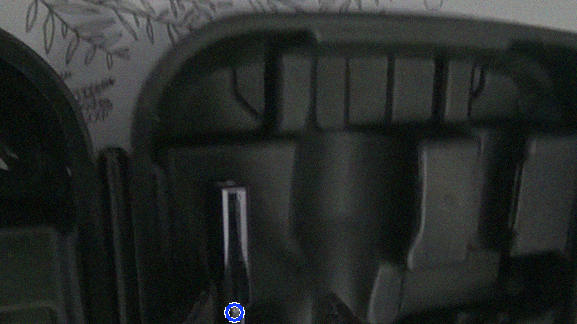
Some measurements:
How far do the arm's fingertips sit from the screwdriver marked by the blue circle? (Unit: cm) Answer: 1.1
